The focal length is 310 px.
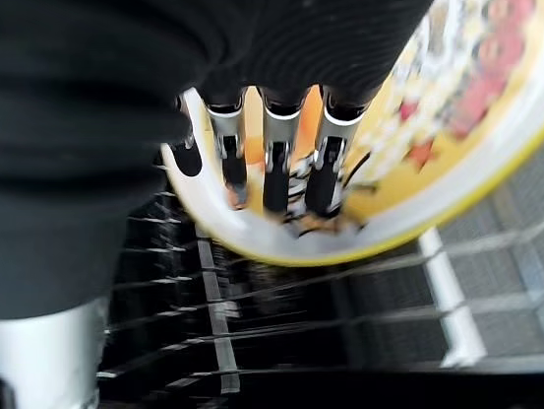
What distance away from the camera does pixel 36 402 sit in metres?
0.068

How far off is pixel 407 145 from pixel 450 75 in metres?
0.036

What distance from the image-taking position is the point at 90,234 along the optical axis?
0.060m

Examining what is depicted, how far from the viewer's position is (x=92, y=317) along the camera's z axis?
0.250ft

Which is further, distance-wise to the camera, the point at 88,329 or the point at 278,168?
the point at 278,168

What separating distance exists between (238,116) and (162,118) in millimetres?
62

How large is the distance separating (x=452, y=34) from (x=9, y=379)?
0.211 meters

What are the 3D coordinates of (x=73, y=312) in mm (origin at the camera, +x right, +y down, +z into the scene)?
(-48, 26, 71)

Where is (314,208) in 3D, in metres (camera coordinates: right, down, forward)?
(0.021, 0.002, 0.157)

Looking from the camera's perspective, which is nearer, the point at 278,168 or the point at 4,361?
the point at 4,361

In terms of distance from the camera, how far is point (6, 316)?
0.064 metres

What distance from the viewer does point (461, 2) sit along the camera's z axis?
0.153 metres

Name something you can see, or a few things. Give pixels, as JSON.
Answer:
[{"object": "plate", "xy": [424, 157]}]

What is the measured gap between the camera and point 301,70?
0.223 ft

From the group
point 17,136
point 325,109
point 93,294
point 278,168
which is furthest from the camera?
point 278,168

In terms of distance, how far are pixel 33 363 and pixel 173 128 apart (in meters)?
0.064

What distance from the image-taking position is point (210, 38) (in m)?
0.059

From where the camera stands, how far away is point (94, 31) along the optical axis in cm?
4.7
